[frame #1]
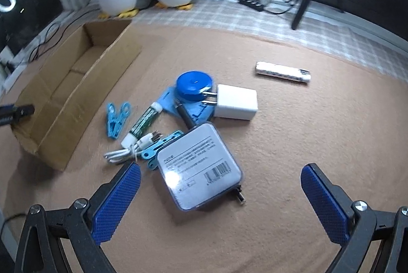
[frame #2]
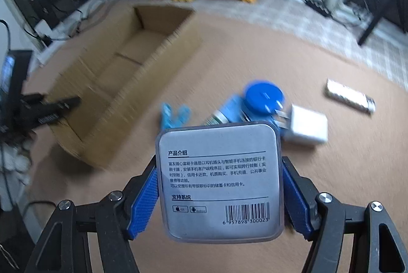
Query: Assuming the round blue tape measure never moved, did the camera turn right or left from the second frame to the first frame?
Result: Right
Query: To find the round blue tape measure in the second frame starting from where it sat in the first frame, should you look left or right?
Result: Right
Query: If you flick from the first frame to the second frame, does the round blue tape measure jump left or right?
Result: Right
